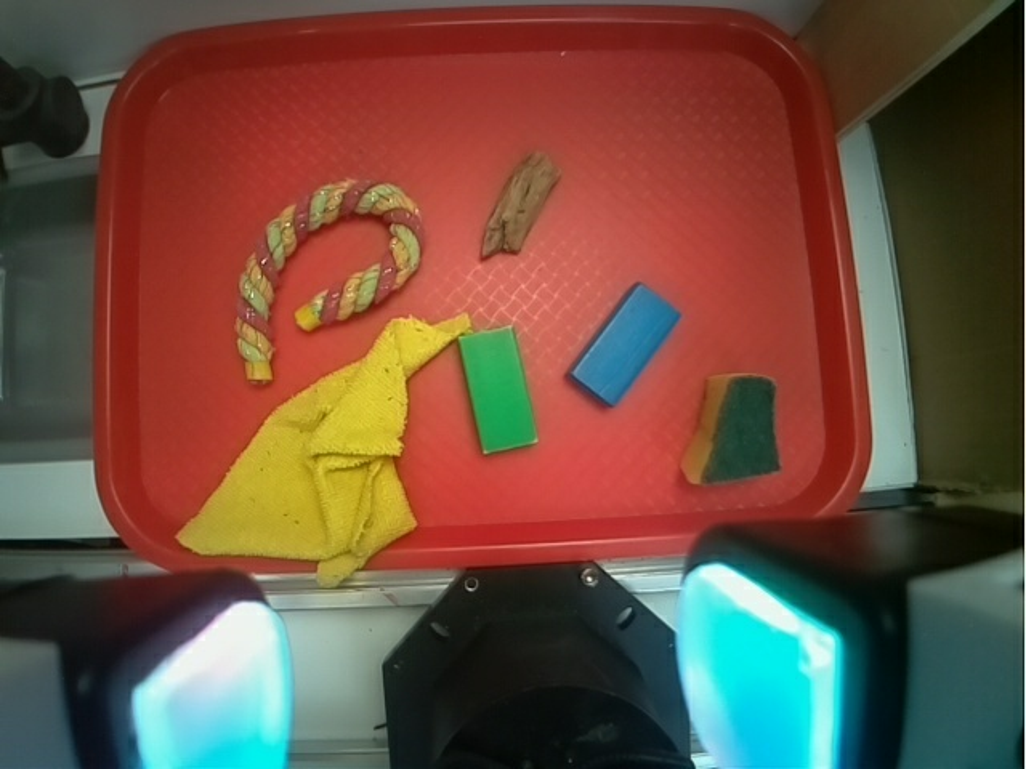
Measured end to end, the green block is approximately 0.060 m.
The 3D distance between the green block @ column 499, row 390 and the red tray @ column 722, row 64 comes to 0.231 m.
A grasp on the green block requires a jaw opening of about 0.029 m.
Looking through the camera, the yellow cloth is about 0.252 m away.
